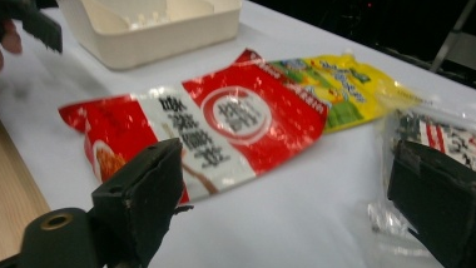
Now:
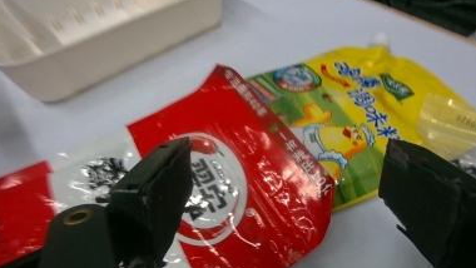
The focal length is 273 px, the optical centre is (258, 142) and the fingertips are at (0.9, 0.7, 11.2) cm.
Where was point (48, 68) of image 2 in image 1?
[126, 42]
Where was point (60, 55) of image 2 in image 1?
[136, 35]
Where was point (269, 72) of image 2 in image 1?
[278, 60]
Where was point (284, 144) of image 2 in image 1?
[294, 92]
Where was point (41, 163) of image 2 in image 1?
[127, 95]
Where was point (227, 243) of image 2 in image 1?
[259, 143]
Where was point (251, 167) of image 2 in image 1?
[272, 104]
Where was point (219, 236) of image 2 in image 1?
[253, 139]
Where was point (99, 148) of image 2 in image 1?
[164, 91]
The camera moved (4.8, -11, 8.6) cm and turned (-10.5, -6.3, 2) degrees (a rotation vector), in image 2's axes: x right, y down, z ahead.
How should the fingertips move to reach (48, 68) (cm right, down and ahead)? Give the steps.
Match in image 1: (126, 42)
Lens distortion: small
Without the rotation = (126, 42) rotated by (10.5, 6.3, -2) degrees = (148, -8)
Disparity in x = 148 - 48 = 100 px
Pixels from centre = 148 - 258 = -110 px
Depth = (focal length * move right - pixels from centre * move ahead) / disparity = (273 * 4.8 - (-110) * 8.6) / 100 = (1310.4 - (-946)) / 100 = 2256.4 / 100 = 22.6 cm
Right of the camera ≈ -17.6 cm
Down from the camera ≈ -6.2 cm
Offset = (right, down, depth) - fingertips = (-17.6, -6.2, 22.6) - (0.9, 0.7, 11.2) = (-18.5, -6.9, 11.4) cm
Is that point where the fingertips would close? no
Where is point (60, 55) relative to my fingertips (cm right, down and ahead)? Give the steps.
Match in image 1: (136, 35)
Lens distortion: small
Without the rotation = (136, 35) rotated by (10.5, 6.3, -2) degrees = (157, -17)
Disparity in x = 157 - 60 = 97 px
Pixels from centre = 157 - 258 = -101 px
Depth = (focal length * move right - pixels from centre * move ahead) / disparity = (273 * 4.8 - (-101) * 8.6) / 97 = (1310.4 - (-868.6)) / 97 = 2179 / 97 = 22.5 cm
Right of the camera ≈ -16.5 cm
Down from the camera ≈ -7.2 cm
Offset = (right, down, depth) - fingertips = (-16.5, -7.2, 22.5) - (0.9, 0.7, 11.2) = (-17.4, -7.9, 11.3) cm
Is that point where the fingertips would close? no
